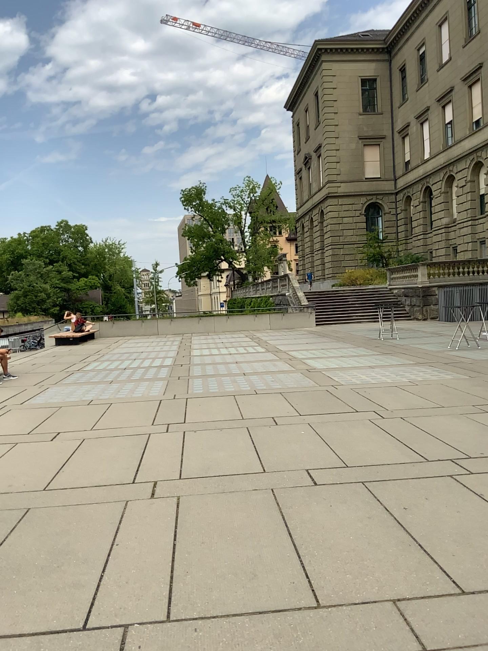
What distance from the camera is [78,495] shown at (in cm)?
427

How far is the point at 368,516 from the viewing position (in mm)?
3693

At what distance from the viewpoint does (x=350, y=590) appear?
279 centimetres

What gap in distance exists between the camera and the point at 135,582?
2.95 metres

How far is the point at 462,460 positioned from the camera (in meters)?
4.78

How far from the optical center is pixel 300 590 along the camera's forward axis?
2812 mm

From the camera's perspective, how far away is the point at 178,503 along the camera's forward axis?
4.03 meters

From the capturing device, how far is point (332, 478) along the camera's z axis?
4.46 metres

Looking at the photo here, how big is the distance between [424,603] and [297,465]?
2.17 meters

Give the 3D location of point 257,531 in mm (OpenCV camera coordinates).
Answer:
(76, 1347, 3510)

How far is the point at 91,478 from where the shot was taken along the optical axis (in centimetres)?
466

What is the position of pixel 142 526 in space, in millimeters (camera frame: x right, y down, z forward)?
(-693, 1369, 3656)

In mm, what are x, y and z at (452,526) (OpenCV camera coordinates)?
(1335, 1305, 3484)

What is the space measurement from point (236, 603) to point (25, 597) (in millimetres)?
1131
